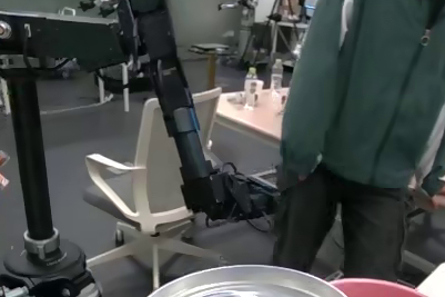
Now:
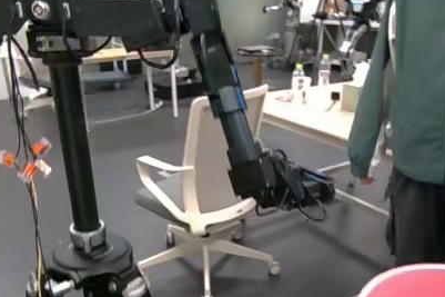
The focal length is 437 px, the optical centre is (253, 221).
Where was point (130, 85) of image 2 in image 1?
[79, 75]
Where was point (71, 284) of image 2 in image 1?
[24, 290]
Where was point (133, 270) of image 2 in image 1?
[87, 277]
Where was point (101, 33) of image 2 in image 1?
[61, 55]
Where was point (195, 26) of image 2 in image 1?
[153, 51]
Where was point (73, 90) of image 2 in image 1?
[31, 105]
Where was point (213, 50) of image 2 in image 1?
[169, 73]
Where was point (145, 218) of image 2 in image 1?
[94, 215]
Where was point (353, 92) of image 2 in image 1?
hidden
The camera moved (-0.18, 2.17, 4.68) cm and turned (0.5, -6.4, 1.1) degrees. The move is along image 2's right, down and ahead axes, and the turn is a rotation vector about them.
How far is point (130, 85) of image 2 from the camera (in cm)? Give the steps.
Same point in image 1: (79, 75)
Lens distortion: small
Corrected for the turn = (79, 75) rotated by (-0.5, 6.4, -1.1) degrees = (131, 87)
Parallax in y = 87 - 85 = 2 px, too small to triangulate
Depth ≈ 638.2 cm
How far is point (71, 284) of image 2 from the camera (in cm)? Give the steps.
Same point in image 1: (24, 290)
Lens distortion: small
Corrected for the turn = (24, 290) rotated by (-0.5, 6.4, -1.1) degrees = (84, 294)
Parallax in x = 84 - 71 = 13 px
Pixels from centre = 84 - 253 = -169 px
Depth = (focal length × move right - pixels from centre × move ahead) / parallax = (437 × (-0.18) - (-169) × 4.68) / 13 = (-78.66 - (-790.92)) / 13 = 712.26 / 13 = 54.8 cm
